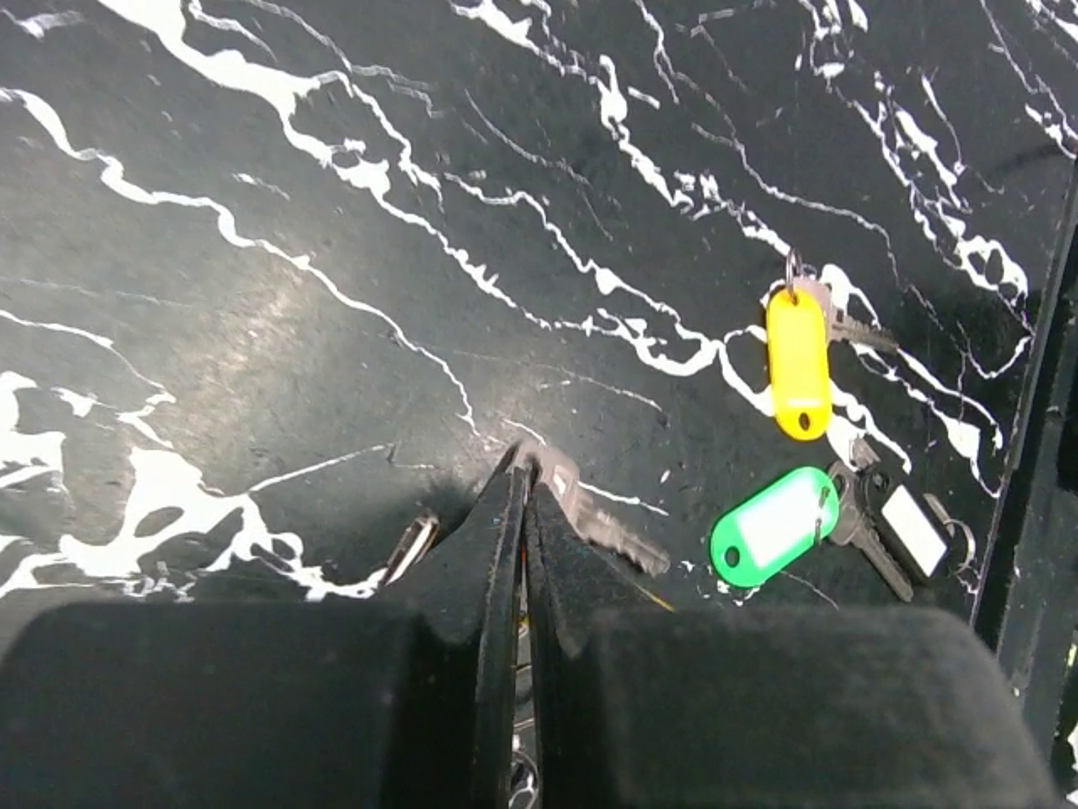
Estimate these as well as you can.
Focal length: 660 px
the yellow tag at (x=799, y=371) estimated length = 5cm
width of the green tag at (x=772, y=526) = 2cm
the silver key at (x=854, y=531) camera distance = 21cm
